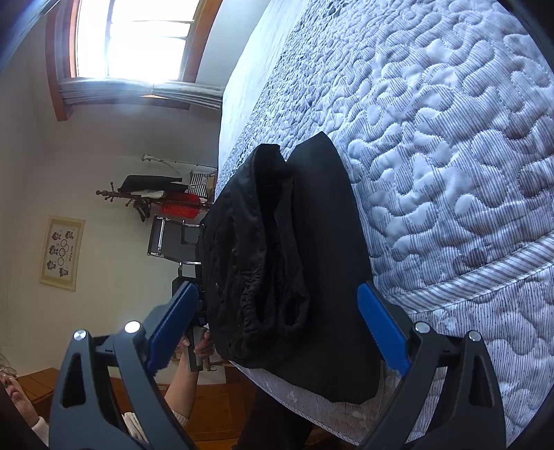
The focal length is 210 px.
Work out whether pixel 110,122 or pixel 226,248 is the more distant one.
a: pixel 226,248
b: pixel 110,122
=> b
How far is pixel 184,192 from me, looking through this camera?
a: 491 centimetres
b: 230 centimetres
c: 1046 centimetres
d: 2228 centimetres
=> b
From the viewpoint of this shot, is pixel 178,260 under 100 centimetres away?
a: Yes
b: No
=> b
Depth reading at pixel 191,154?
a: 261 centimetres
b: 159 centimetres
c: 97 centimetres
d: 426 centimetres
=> a
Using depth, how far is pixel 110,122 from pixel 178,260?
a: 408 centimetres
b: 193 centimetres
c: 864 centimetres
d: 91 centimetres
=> b
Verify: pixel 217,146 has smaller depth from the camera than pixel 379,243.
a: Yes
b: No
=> b
